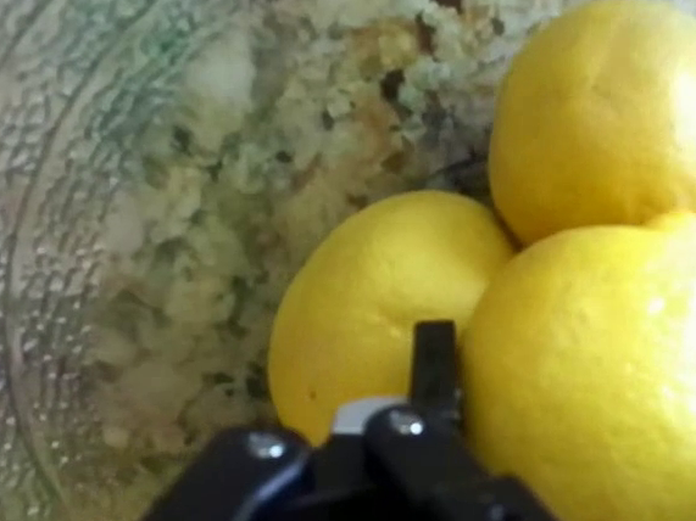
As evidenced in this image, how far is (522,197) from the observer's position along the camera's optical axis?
0.589 ft

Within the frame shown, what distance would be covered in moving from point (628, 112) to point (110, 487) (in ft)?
0.52

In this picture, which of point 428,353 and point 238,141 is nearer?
point 428,353

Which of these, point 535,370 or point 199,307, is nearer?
point 535,370

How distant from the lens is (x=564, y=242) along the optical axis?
15.1 cm

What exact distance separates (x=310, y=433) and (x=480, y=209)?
6.1cm

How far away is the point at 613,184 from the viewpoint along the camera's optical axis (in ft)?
0.55

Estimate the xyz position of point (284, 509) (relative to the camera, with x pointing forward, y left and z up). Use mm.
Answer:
(110, 8, -31)

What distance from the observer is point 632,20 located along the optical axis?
17.3 cm

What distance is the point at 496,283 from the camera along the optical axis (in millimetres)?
157

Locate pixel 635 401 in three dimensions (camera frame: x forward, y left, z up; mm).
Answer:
(129, -43, -21)

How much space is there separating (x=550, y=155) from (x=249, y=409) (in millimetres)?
108

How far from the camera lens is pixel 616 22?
0.17 meters

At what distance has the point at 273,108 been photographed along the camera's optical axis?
21.8cm

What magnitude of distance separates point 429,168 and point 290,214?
37mm

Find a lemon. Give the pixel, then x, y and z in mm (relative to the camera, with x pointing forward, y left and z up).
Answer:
(623, 125), at (165, -52, 25)

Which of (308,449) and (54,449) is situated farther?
(54,449)

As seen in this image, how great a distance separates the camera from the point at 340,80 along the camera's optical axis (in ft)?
0.72
